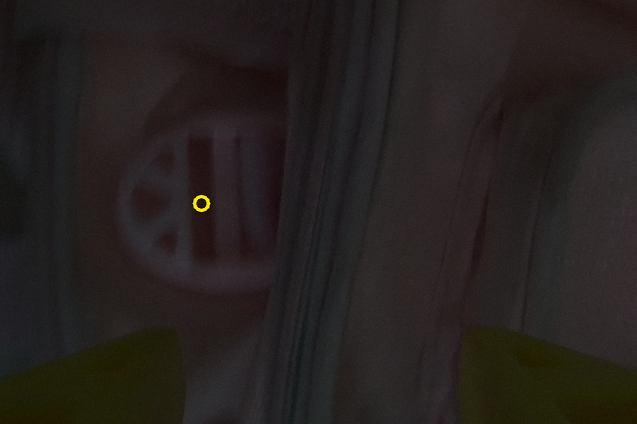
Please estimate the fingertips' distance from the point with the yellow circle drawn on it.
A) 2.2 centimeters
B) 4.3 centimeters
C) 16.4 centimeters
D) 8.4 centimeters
B) 4.3 centimeters
